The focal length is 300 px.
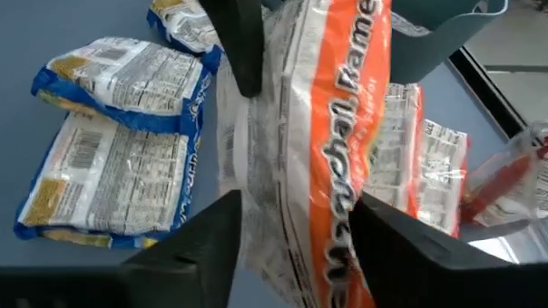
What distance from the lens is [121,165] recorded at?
0.682 feet

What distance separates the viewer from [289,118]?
9.0 centimetres

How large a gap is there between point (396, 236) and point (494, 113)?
41.3 cm

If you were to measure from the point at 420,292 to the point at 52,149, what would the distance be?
0.233m

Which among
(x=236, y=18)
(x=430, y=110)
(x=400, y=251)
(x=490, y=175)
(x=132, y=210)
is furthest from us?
(x=430, y=110)

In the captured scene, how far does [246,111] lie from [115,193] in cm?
13.1

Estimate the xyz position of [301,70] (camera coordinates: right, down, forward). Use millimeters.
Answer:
(9, -26, 91)

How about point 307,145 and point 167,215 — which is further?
point 167,215

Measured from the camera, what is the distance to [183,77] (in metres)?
0.237

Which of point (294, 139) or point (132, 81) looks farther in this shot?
point (132, 81)

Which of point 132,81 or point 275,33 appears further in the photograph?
point 132,81

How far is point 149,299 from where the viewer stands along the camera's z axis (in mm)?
41

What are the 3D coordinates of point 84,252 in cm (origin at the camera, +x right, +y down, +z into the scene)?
(-13.0, 6.8, 20.0)

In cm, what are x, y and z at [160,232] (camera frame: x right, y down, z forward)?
(-7.6, 5.2, 19.5)

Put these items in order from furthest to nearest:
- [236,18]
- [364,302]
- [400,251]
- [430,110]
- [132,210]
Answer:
[430,110] > [132,210] > [236,18] > [364,302] > [400,251]

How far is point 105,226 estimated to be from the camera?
186 mm

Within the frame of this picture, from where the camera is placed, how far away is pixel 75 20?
0.305 meters

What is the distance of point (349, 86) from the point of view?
0.302 feet

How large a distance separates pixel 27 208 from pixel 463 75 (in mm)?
505

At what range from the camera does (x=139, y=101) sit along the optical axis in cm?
20.2

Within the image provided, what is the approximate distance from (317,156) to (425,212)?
201 millimetres

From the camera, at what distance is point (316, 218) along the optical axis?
86 mm

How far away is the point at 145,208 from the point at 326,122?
157 millimetres
